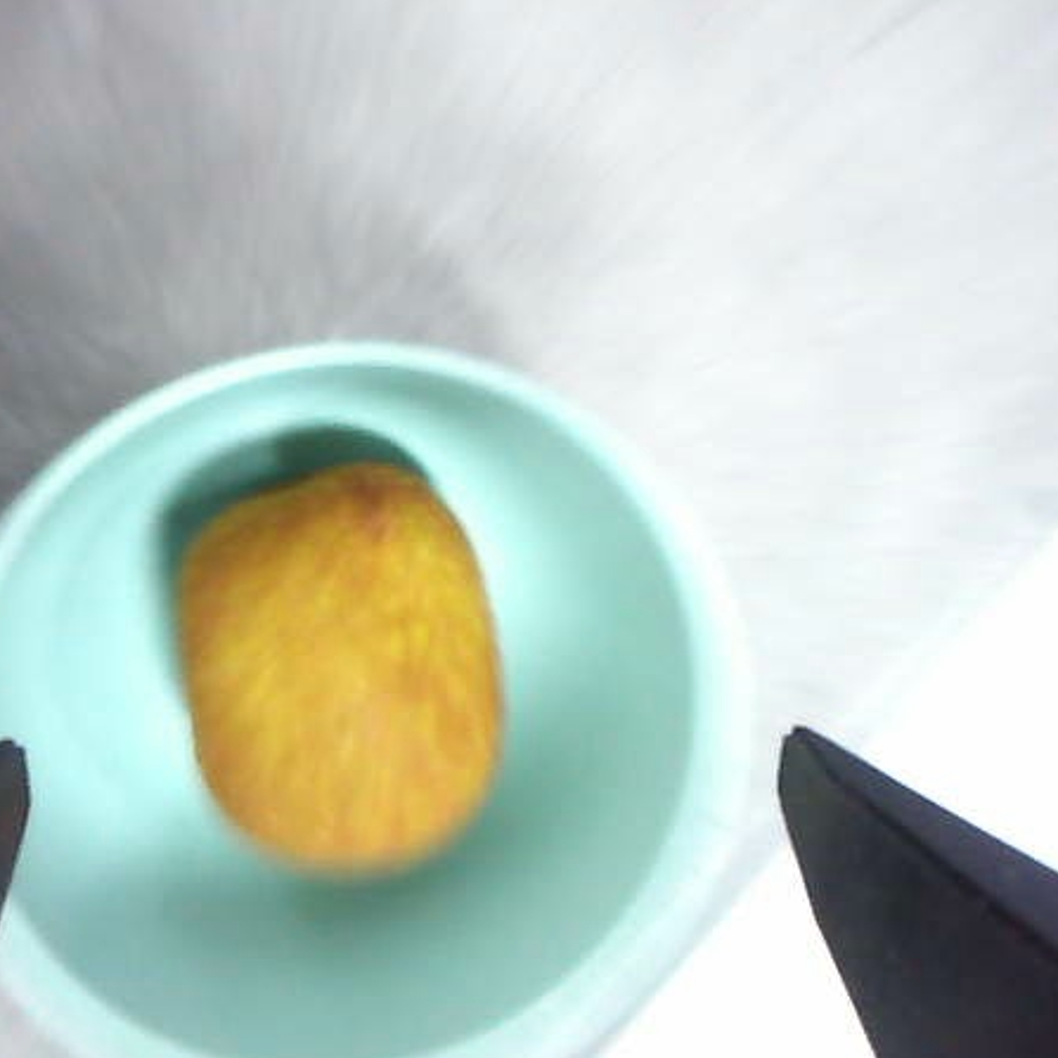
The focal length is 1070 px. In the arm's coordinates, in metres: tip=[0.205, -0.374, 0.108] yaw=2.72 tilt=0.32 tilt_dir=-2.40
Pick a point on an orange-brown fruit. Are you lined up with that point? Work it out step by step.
Orange-brown fruit: pixel (342, 659)
Spot straight below the gripper: (377, 675)
Error right in the picture ≈ -0.006 m
Error up in the picture ≈ 0.003 m
Picture right, in the arm's axes = (cos(yaw), sin(yaw)) = (cos(2.72), sin(2.72)) = (-0.912, 0.409)
Picture up, in the arm's axes = (-sin(yaw), cos(yaw)) = (-0.409, -0.912)
Move = error right * picture right + error up * picture up = -0.006 * (-0.912, 0.409) + 0.003 * (-0.409, -0.912) = (0.004, -0.005) m
Goal = tip + move = (0.205, -0.374) + (0.004, -0.005) = (0.209, -0.379) m
Distance to move = sqrt(0.004^2 + (-0.005)^2) = 0.006 m
Lined up (within 0.02 m)? 0.006 < 0.02, so yes
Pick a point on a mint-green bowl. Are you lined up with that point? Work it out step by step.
Mint-green bowl: pixel (628, 644)
Spot straight below the gripper: (377, 675)
Error right in the picture ≈ 0.044 m
Error up in the picture ≈ 0.002 m
Picture right, in the arm's axes = (cos(yaw), sin(yaw)) = (cos(2.72), sin(2.72)) = (-0.912, 0.409)
Picture up, in the arm's axes = (-sin(yaw), cos(yaw)) = (-0.409, -0.912)
Move = error right * picture right + error up * picture up = 0.044 * (-0.912, 0.409) + 0.002 * (-0.409, -0.912) = (-0.041, 0.016) m
Goal = tip + move = (0.205, -0.374) + (-0.041, 0.016) = (0.164, -0.358) m
Distance to move = sqrt((-0.041)^2 + 0.016^2) = 0.044 m
Lined up (within 0.02 m)? 0.044 >= 0.02, so no
